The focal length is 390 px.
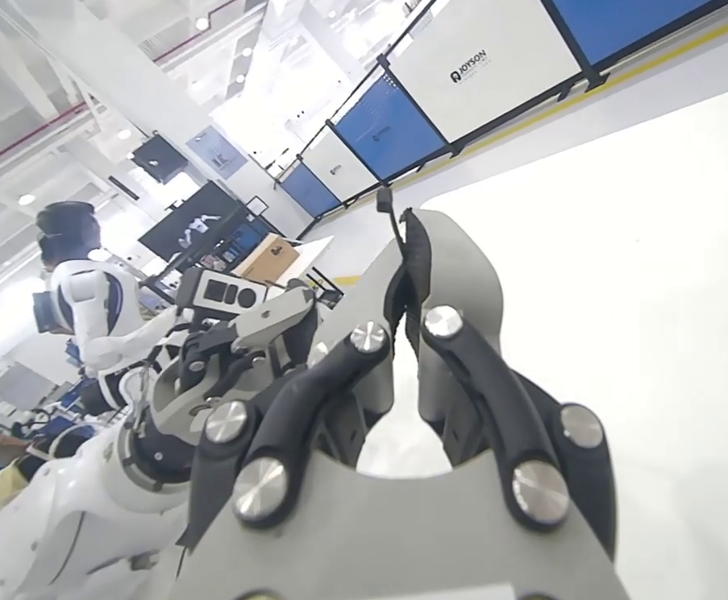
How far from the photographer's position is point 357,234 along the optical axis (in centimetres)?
361.3

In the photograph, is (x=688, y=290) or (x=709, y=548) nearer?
(x=709, y=548)

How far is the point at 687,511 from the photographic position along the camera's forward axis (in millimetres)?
180

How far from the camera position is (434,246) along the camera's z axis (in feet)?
0.331

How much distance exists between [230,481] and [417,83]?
10.722 ft

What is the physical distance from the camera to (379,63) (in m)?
2.857

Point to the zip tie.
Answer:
[384,204]

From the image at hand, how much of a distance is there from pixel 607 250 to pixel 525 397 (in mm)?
326

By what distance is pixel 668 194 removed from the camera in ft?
0.974

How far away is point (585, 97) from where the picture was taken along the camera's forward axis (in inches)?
75.12

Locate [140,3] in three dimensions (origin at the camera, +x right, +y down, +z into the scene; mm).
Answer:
(-2540, -3409, 4013)

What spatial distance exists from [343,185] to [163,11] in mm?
2972

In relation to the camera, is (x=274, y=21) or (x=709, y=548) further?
(x=274, y=21)

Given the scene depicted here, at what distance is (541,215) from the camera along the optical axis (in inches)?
17.21

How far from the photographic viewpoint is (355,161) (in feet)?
13.252

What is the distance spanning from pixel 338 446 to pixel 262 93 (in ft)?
21.828

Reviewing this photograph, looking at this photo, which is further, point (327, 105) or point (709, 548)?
point (327, 105)

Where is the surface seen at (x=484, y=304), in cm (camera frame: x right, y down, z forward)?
(3.3, 0.1, 9.4)
